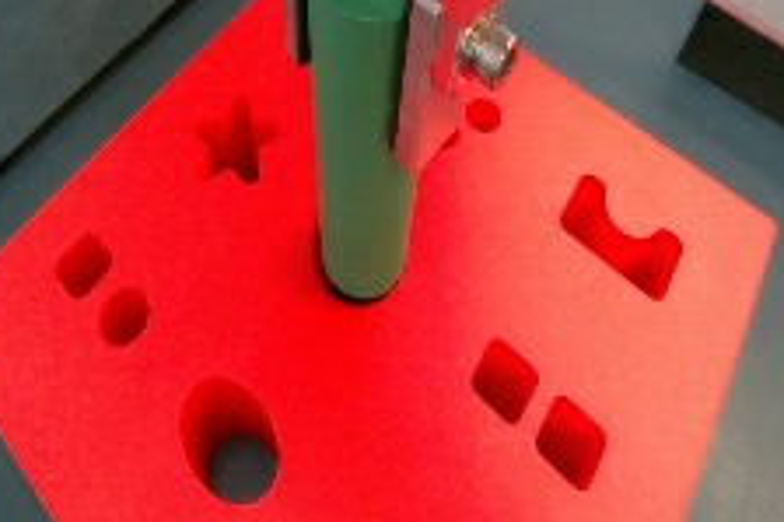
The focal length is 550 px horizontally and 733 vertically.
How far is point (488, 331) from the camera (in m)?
0.194
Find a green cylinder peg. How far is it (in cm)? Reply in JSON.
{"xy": [369, 127], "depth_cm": 13.9}
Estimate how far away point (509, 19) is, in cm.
33.4
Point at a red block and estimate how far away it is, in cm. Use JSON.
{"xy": [684, 390], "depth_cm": 18.4}
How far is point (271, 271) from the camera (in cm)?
20.5
